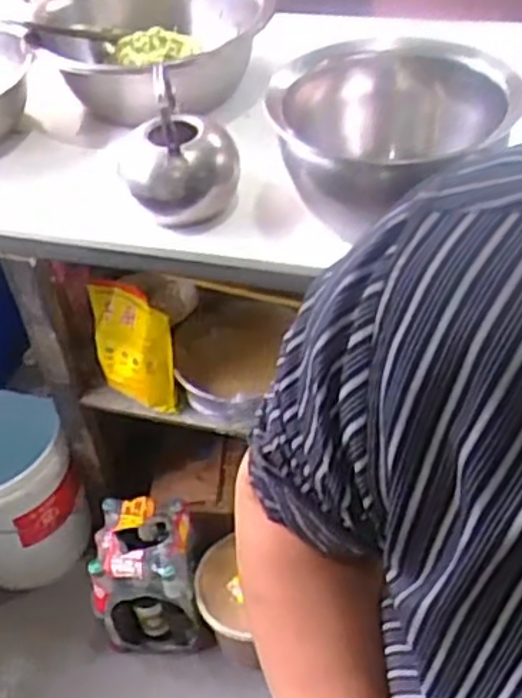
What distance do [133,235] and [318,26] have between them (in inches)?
23.16

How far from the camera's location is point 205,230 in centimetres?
108.3

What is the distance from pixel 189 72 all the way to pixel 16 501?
818 mm

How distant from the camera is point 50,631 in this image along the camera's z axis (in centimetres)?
176.5

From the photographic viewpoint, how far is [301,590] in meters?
0.453

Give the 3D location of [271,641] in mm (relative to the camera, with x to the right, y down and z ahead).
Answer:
(6, 170, 464)

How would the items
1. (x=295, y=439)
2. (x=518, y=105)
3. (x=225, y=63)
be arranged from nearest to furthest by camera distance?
(x=295, y=439) → (x=518, y=105) → (x=225, y=63)

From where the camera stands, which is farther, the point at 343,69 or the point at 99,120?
the point at 99,120

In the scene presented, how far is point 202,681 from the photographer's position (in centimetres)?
152.1

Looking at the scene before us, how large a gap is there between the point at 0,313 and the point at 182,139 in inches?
20.40

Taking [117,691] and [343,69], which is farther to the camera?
[117,691]

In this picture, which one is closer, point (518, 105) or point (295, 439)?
point (295, 439)

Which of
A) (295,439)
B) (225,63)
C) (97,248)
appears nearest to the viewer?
(295,439)

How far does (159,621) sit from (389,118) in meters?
0.999

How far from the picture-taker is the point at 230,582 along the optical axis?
56.55 inches

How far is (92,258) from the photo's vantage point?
113.5 centimetres

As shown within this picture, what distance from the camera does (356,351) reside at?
0.293 m

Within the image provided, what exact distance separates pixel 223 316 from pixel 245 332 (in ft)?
0.165

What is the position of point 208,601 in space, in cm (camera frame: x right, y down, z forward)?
(-9.5, 45.4, 143.2)

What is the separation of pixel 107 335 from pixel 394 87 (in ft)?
1.951

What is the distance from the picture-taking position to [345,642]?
44.0cm

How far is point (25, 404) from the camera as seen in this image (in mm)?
1425

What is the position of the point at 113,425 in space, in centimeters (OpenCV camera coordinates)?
(-27.9, 14.5, 149.9)
